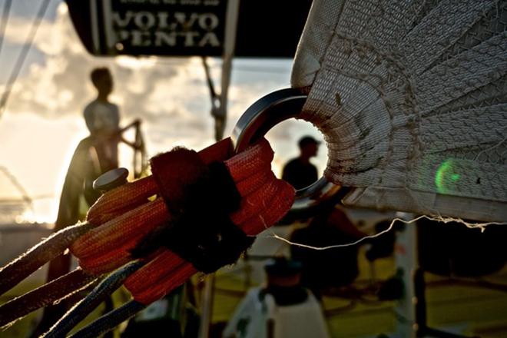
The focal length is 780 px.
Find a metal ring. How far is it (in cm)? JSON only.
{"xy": [266, 122], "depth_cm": 70.7}
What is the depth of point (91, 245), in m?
0.691
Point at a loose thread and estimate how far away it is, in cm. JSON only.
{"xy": [389, 229], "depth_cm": 82.2}
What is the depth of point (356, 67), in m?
0.715
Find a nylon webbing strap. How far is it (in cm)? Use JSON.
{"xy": [196, 211], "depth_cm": 67.8}
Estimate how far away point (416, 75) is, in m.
0.718
